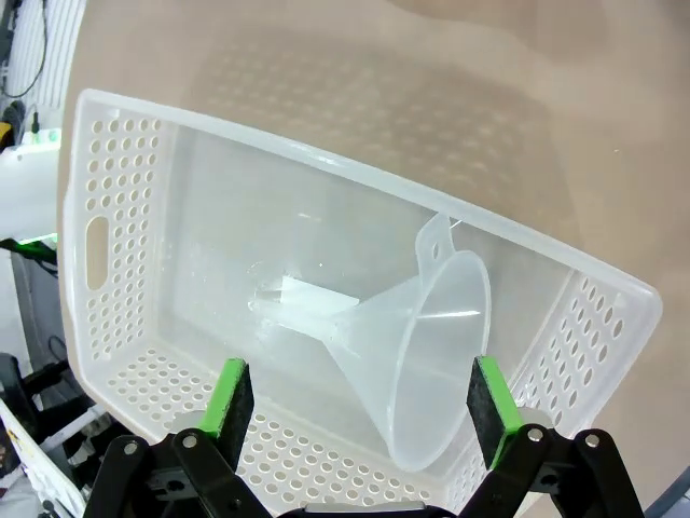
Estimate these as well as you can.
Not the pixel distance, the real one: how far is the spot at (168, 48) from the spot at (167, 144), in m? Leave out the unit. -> 0.069
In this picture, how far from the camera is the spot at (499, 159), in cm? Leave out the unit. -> 18.0
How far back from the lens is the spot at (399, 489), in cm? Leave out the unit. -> 24.5
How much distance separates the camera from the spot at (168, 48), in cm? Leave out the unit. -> 22.1
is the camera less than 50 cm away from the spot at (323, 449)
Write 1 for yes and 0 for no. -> 1
